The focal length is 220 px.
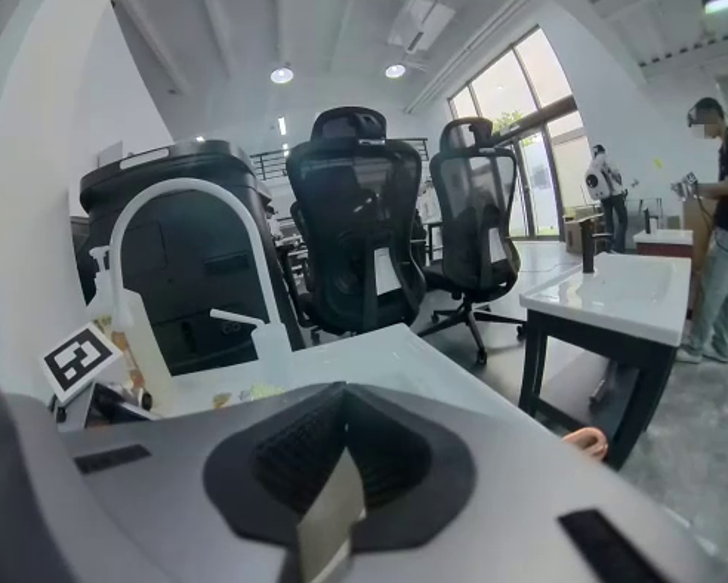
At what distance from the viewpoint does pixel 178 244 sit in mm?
440

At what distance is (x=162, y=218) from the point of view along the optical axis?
41.0 centimetres

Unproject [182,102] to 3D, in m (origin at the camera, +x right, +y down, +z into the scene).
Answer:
(-3.709, -3.832, 2.843)

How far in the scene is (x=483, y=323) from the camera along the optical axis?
54.94 inches

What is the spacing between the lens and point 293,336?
0.656 meters

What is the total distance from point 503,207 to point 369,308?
2.831 ft

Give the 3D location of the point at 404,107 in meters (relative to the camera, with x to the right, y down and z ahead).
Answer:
(1.060, -4.547, 4.497)

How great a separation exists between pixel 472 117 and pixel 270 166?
469.7 cm

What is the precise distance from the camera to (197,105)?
3006mm

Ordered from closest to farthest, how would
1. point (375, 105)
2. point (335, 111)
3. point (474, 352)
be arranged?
point (335, 111), point (474, 352), point (375, 105)

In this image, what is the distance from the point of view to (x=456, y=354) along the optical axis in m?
1.164

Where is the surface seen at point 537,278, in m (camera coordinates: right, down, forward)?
(2.046, -0.121, 2.271)

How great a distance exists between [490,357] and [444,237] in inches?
26.37

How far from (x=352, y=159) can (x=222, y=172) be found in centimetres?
38.8

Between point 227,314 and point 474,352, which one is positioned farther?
point 474,352

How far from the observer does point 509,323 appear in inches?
48.08

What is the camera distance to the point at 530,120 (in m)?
3.110

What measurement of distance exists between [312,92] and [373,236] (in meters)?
5.215

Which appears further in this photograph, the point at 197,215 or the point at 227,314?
the point at 197,215

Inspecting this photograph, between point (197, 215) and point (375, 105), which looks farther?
point (375, 105)

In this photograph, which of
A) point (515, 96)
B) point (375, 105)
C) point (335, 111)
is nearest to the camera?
point (335, 111)

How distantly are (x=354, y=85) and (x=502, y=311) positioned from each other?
18.195 feet

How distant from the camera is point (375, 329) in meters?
0.759
